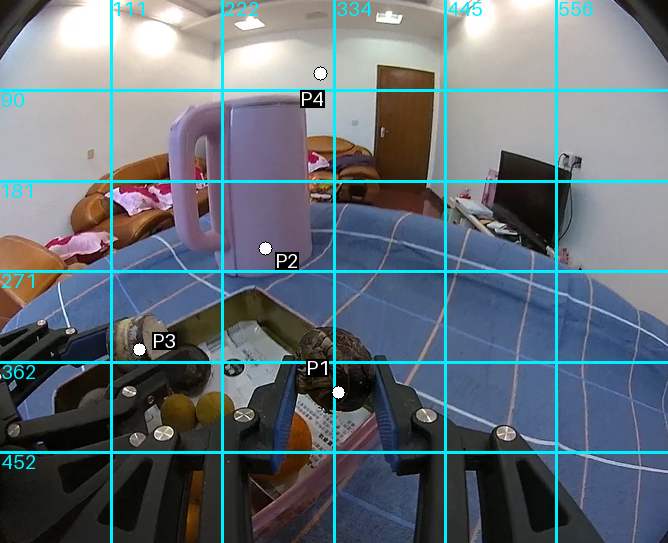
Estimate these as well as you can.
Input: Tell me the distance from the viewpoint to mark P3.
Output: 110mm
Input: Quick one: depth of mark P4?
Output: 3304mm
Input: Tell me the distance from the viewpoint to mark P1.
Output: 98mm
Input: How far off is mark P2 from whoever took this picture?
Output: 315mm
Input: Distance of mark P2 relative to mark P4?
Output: 4213mm
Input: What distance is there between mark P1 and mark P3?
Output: 104mm
